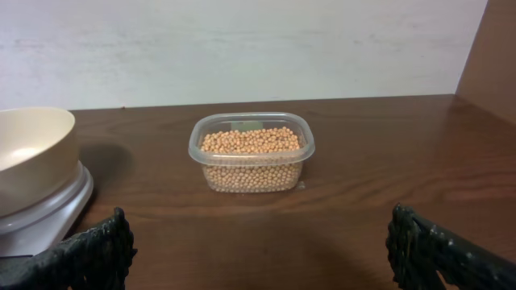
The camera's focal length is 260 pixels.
**Can you tell me whether the bowl seen at <38, 141> is within 80 cm of the gripper's fingertips in a straight line? Return a boolean.**
true

**left or right: which way must the scale seen at <35, 228> be moved to line up with the gripper?**
right

**In the image, to move the bowl seen at <38, 141> to the scale seen at <35, 228>, is the direction down or up?**
down

